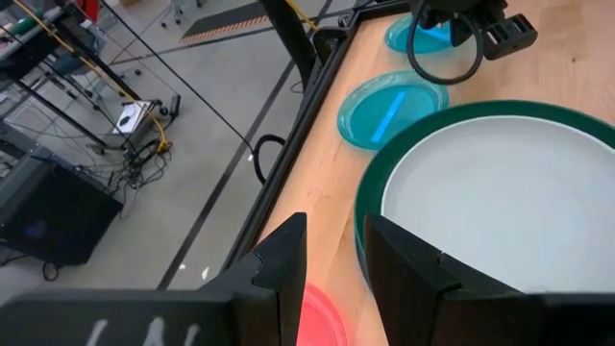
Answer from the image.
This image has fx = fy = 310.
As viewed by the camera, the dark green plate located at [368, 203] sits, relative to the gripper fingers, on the right.
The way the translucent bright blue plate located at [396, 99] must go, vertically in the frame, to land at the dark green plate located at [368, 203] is down.
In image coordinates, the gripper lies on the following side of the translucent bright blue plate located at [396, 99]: left.
